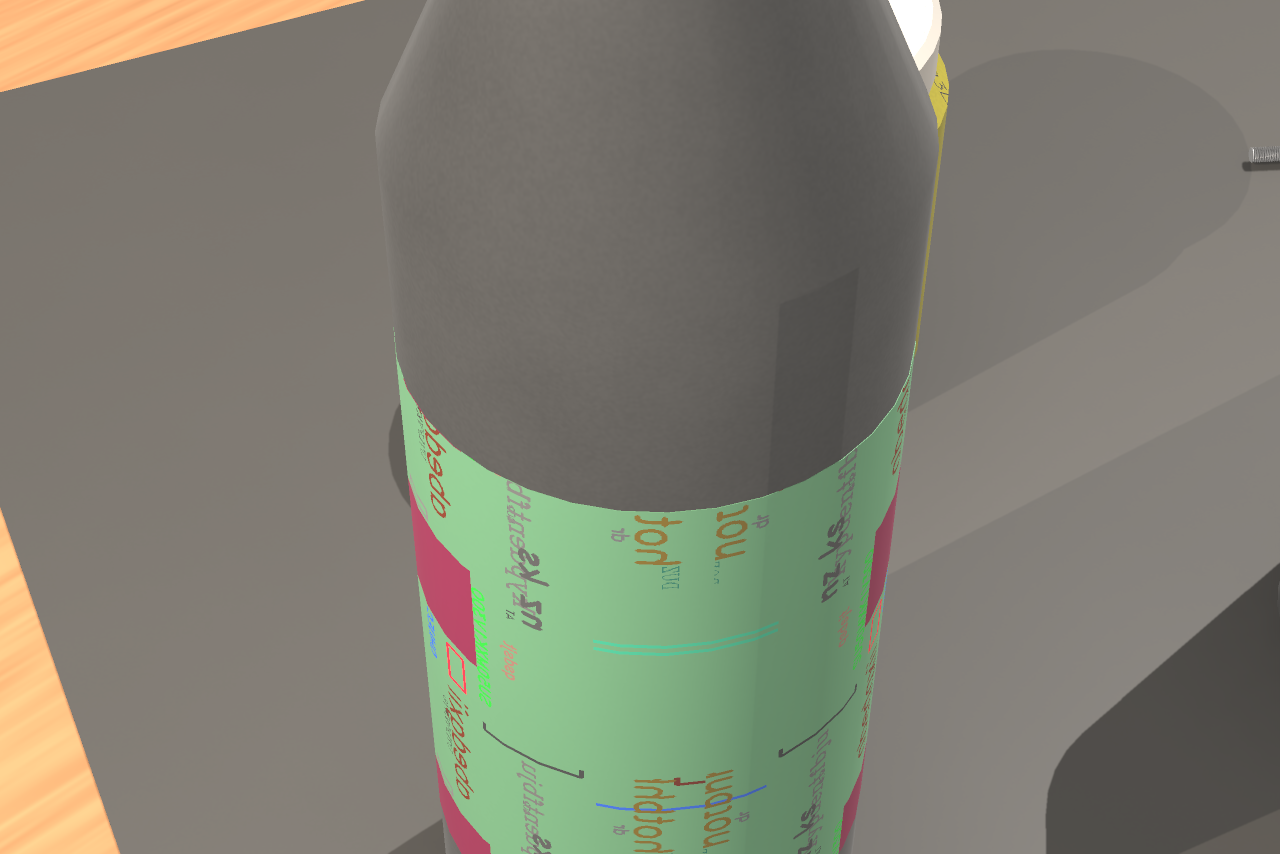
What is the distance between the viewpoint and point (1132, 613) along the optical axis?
0.50 m

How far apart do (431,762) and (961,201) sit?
213mm

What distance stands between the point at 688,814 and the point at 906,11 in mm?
192

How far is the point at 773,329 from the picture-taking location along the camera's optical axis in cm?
29.4

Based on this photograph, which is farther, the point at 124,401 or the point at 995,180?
the point at 995,180

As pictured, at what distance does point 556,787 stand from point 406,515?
0.16m

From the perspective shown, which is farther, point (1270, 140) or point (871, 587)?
point (1270, 140)

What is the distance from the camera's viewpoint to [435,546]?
1.139ft

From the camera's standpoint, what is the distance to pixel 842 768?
1.265 ft

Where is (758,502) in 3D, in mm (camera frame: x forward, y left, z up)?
(317, -16, -10)

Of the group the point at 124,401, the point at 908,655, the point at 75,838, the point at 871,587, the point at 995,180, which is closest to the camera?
the point at 871,587

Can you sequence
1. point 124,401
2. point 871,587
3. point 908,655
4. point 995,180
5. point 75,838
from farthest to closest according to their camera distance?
point 995,180, point 124,401, point 908,655, point 75,838, point 871,587

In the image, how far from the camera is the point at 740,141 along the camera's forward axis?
28.2cm

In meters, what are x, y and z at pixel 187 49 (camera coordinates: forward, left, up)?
(0.633, 0.123, 0.102)

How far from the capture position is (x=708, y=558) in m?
0.32

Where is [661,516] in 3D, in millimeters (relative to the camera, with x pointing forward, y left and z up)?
(315, -3, -12)

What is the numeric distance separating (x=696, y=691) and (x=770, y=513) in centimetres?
3.7

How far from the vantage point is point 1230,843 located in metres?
0.46

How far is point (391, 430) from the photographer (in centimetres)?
53.3

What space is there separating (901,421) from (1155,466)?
20.4cm

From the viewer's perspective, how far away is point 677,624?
1.089 feet

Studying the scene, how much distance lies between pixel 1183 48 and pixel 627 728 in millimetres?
355
